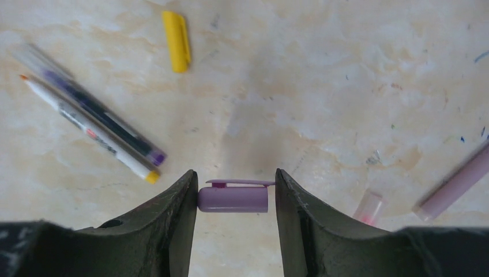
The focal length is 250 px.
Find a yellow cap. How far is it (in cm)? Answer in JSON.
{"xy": [173, 20], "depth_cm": 17.3}
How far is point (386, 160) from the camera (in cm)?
18.6
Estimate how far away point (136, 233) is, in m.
0.059
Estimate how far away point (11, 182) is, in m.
0.223
